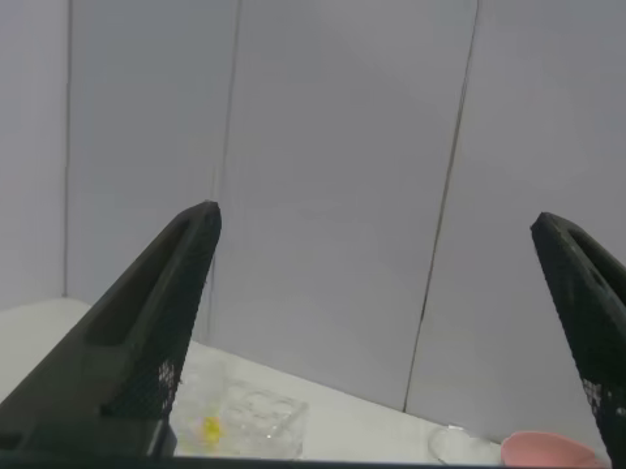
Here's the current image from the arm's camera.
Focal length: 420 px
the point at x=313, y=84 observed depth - 678mm
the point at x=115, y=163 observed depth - 885mm
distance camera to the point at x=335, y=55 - 656mm
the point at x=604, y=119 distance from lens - 524mm
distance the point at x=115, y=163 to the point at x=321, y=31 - 500mm
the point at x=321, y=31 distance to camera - 660mm
